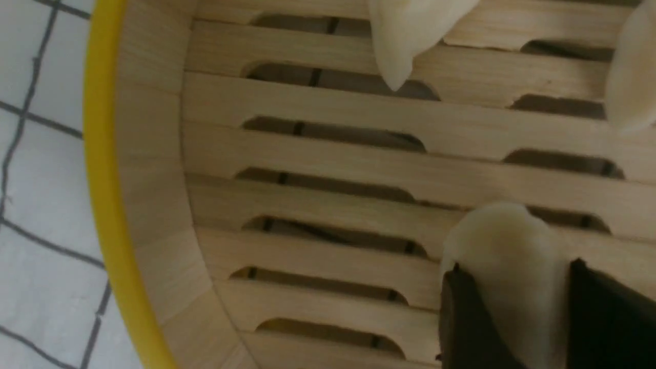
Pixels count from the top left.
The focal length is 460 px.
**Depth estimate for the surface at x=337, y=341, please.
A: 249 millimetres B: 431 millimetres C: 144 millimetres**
C

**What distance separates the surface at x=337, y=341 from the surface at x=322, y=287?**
17 millimetres

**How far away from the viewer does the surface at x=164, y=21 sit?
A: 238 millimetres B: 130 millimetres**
B

